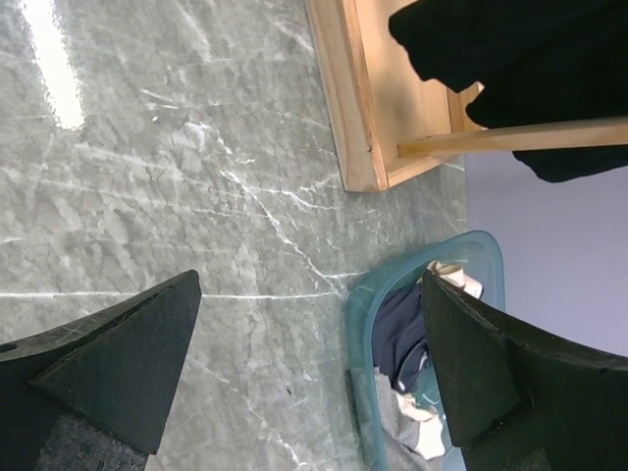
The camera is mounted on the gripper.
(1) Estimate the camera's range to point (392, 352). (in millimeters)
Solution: 497 mm.
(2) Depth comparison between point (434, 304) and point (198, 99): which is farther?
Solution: Point (198, 99).
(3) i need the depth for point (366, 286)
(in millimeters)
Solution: 436 mm.
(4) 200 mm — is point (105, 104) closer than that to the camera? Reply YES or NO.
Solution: NO.
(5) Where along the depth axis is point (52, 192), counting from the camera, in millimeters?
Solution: 264 mm.
